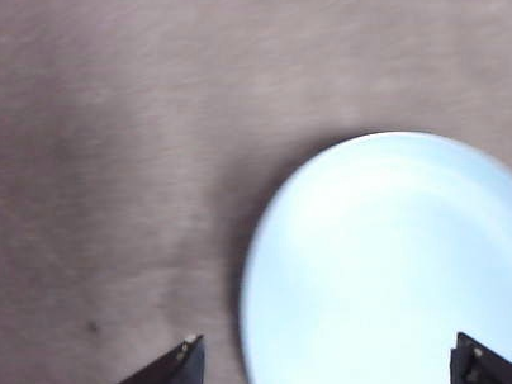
Prompt: distance gripper fingertips→the plate seen at (399, 242)? A rough figure will do.
Response: 189 mm

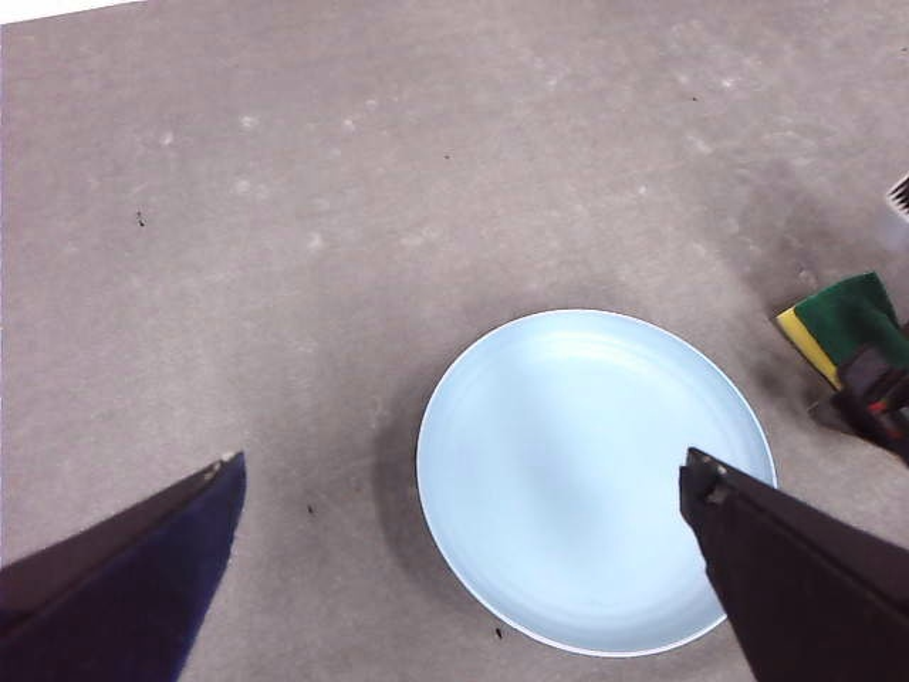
Prompt: distance gripper fingertips→the plate seen at (560, 426)? A rough figure will do.
Response: 275 mm

